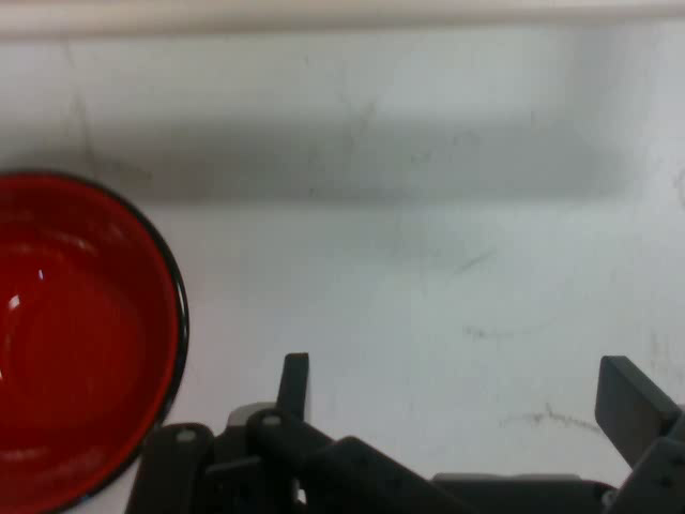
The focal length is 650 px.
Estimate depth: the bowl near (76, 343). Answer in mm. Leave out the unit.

309

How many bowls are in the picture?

There is one bowl.

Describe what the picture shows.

A robot's black gripper is held over a scuffed white surface, with a shiny red, dark-rimmed bowl partly in view on the left.

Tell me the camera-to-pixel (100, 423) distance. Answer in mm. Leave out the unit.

300

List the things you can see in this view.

red bowl, white surface, black gripper

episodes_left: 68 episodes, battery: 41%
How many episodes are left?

There are 68 episodes left.

